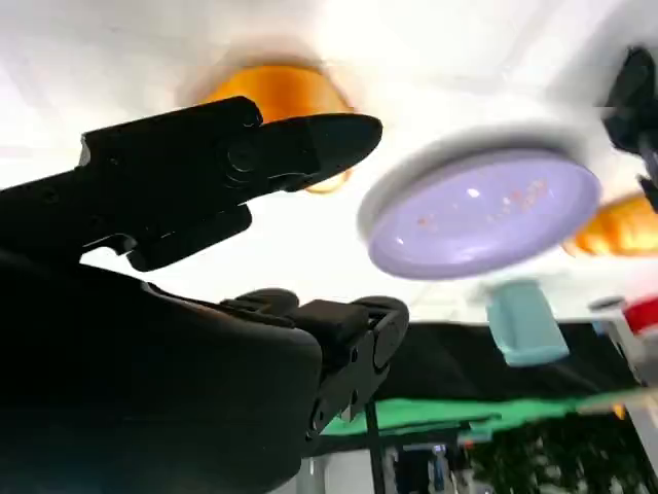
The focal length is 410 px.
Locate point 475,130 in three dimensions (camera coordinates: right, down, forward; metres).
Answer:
(0.102, -0.084, 0.279)

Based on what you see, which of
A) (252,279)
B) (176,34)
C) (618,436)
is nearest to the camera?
(176,34)

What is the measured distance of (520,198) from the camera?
35.8 centimetres

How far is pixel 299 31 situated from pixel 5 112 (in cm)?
17.4

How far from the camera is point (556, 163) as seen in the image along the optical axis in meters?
0.29

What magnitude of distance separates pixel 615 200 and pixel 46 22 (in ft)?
1.48

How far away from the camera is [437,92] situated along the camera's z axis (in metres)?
0.25

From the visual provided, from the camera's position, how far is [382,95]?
24.6 centimetres

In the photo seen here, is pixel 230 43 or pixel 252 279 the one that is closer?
pixel 230 43

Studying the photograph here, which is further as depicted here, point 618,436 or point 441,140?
point 618,436

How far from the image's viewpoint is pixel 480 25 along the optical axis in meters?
0.21

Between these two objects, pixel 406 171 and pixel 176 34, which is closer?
pixel 176 34

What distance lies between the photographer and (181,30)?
0.652 ft

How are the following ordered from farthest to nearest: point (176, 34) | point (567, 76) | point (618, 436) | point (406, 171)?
point (618, 436)
point (406, 171)
point (567, 76)
point (176, 34)

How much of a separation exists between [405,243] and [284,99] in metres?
0.22

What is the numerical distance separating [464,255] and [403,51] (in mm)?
264

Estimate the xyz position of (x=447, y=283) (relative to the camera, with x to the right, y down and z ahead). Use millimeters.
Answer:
(154, 42, 525)

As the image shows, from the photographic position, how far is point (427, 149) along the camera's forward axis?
292 millimetres

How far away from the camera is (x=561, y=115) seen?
0.27 m

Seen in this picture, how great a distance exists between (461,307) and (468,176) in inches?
13.73

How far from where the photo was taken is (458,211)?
36.6 centimetres

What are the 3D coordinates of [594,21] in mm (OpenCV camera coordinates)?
(142, -124, 214)

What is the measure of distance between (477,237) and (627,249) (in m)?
0.14
